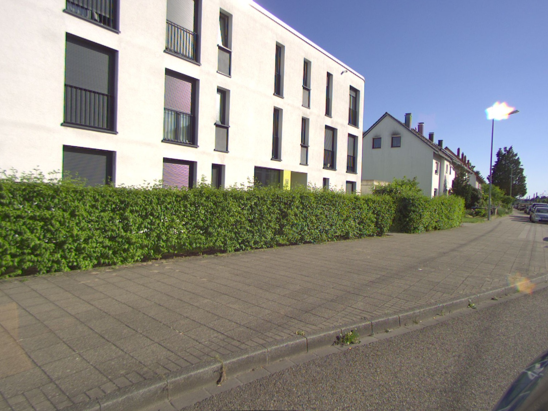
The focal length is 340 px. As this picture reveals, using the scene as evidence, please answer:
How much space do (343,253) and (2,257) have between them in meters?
6.54

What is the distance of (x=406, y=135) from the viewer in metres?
36.9

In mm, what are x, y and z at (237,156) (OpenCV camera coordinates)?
(-1499, -1909, 13654)

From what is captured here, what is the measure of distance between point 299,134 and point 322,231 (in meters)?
7.69

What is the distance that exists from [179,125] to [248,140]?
3250 mm

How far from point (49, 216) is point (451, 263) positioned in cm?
796

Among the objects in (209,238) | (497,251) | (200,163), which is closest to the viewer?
(209,238)

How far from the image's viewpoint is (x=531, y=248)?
11.1 m

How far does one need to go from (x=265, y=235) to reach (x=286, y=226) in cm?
67

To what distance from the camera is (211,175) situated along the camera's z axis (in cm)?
1267

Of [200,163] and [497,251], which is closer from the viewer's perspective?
[497,251]

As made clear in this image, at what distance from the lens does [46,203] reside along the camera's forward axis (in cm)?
525

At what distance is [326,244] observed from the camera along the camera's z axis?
384 inches

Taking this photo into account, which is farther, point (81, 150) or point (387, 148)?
point (387, 148)

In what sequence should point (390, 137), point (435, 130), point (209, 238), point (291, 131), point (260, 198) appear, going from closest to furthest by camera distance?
point (209, 238), point (260, 198), point (291, 131), point (390, 137), point (435, 130)

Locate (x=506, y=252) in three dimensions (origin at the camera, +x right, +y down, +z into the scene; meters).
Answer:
(6.40, 1.26, 9.65)

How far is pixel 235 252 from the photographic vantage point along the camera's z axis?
7.85 m

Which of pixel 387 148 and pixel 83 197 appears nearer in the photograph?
pixel 83 197

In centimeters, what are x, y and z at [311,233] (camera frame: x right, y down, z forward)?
(111, 80, 1006)

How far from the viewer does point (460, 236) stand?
13.6 m

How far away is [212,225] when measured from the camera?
7646mm

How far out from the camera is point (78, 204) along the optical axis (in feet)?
18.4

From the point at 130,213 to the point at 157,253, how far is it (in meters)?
1.11
